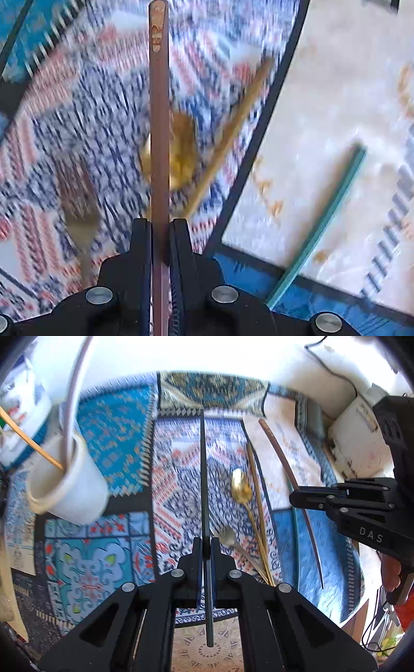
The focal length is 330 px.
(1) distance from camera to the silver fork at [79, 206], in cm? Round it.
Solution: 20
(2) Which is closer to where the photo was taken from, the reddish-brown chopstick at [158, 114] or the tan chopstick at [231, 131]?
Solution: reddish-brown chopstick
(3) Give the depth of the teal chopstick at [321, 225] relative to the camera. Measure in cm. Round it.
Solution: 19
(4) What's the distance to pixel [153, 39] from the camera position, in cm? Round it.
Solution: 11
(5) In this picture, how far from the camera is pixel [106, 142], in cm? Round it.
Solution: 21
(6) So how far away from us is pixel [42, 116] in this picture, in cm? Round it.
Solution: 22
